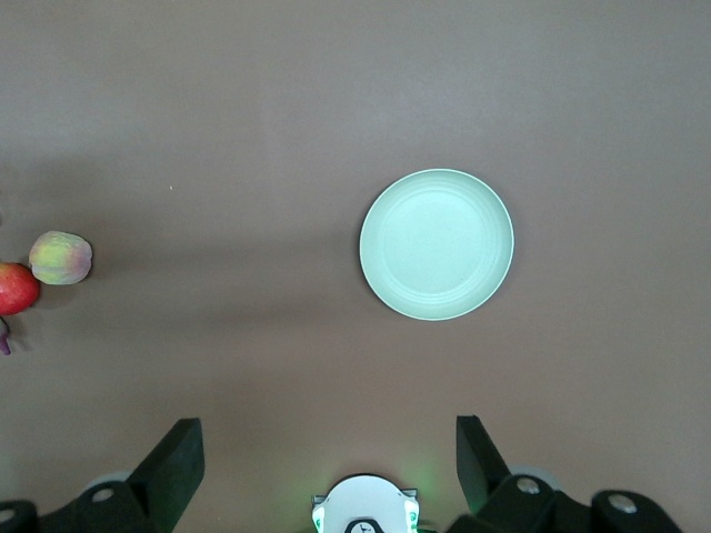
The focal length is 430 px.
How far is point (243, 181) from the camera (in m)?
0.626
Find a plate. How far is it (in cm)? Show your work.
Location: (438, 228)
Endpoints: (360, 244), (513, 244)
Size in pixels = 513 - 360 = 153 px
Real size ≈ 22.5 cm
Depth = focal length × real size / size in pixels = 430 × 22.5 / 153 = 63.2 cm
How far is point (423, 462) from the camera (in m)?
0.737
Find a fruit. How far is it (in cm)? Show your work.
Location: (18, 283)
Endpoints: (19, 264), (19, 311)
Size in pixels = 311 - 264 = 47 px
Real size ≈ 6.9 cm
Depth = focal length × real size / size in pixels = 430 × 6.9 / 47 = 63.1 cm
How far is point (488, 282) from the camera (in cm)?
64.5
